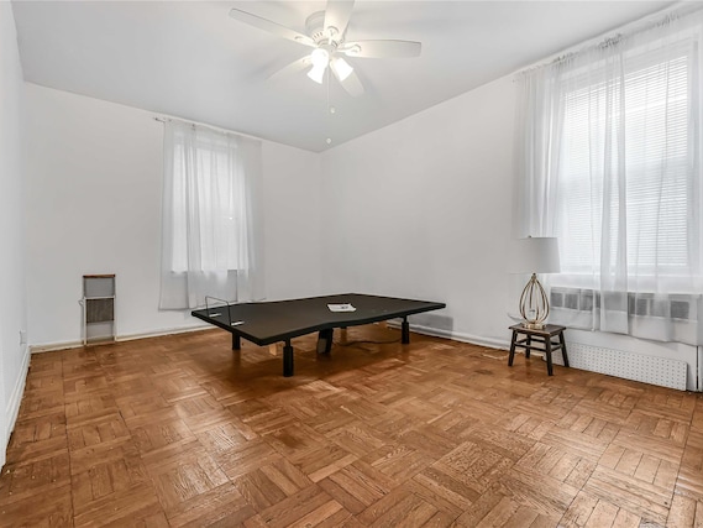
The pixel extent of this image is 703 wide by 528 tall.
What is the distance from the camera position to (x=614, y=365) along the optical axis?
2.51 metres

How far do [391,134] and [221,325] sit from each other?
3.17 m

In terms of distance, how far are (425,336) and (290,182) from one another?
10.2 ft

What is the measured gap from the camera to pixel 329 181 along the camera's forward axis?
547 centimetres

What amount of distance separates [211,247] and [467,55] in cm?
352

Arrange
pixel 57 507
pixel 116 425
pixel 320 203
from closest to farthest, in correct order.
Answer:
1. pixel 57 507
2. pixel 116 425
3. pixel 320 203

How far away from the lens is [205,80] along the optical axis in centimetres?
333

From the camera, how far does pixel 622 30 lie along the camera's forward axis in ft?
8.14

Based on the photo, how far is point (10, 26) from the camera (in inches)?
94.3

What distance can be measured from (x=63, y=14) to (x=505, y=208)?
3813mm

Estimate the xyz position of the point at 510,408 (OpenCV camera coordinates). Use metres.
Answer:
(0.96, 0.87, 2.00)

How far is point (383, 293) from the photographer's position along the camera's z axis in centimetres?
458

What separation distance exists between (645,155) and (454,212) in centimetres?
167

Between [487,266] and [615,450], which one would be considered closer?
[615,450]

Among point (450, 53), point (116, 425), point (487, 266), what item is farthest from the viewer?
point (487, 266)

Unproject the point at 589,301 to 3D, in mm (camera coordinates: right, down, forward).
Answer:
(1902, 295, 2630)

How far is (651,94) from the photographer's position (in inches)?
91.1

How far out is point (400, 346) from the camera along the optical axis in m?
3.42

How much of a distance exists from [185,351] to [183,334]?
849 millimetres

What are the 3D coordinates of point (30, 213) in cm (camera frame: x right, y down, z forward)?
(-313, -49, 339)

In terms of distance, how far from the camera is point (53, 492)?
4.37 feet

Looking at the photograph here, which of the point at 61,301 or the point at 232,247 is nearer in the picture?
the point at 61,301
